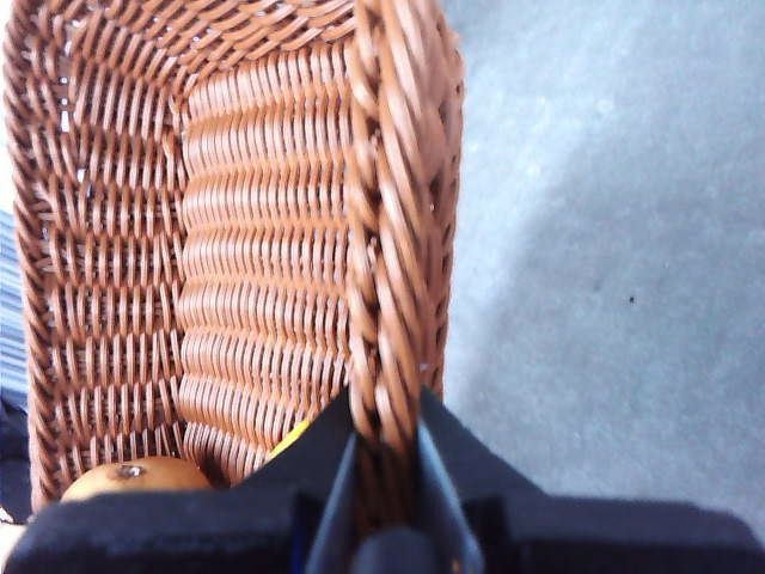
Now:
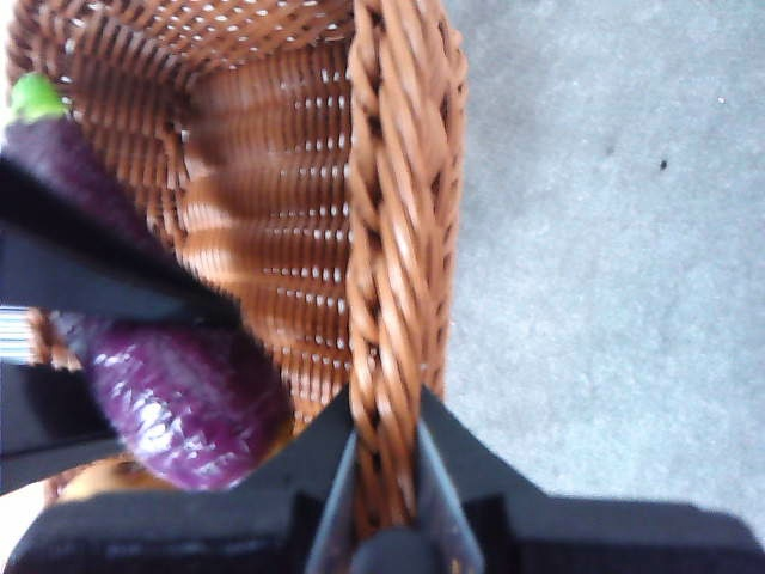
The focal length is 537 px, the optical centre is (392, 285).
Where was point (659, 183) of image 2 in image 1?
[629, 310]
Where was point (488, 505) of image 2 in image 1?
on the gripper
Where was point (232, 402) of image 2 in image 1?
hidden
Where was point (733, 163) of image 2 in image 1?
[674, 301]
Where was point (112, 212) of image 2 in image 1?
moved
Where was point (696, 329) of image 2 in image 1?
[653, 402]
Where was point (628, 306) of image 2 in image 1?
[608, 386]
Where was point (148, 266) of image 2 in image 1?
hidden
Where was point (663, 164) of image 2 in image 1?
[631, 299]
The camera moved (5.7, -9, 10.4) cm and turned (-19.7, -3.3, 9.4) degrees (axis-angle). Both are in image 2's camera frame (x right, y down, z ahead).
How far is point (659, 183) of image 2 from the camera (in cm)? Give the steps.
Match in image 1: (629, 310)
Lens distortion: small
Corrected for the turn = (629, 310) rotated by (19.7, 3.3, -9.4) degrees = (667, 73)
Shift in y = 73 - 183 = -110 px
Pixels from centre = 73 - 285 = -212 px
Depth = (focal length * move down - pixels from centre * move ahead) / shift = (537 * (-9) - (-212) * 10.4) / (-110) = (-4833 - (-2204.8)) / (-110) = -2628.2 / (-110) = 23.9 cm
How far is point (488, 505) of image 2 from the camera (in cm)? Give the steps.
Match in image 1: it moves with the camera, so can't triangulate
Depth by eye ≈ 7.0 cm
